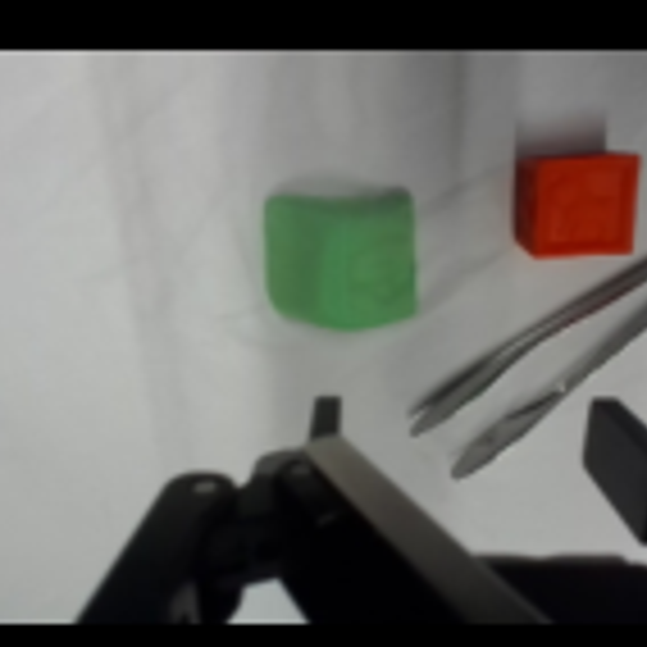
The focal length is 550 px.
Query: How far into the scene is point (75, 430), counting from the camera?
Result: About 43.7 centimeters
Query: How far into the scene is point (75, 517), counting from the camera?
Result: About 46.2 centimeters
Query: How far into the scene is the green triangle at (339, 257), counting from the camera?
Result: About 33.3 centimeters
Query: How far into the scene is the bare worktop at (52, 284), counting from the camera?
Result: About 40.3 centimeters
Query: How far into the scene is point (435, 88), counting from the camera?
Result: About 34.0 centimeters
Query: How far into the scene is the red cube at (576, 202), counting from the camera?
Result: About 30.5 centimeters
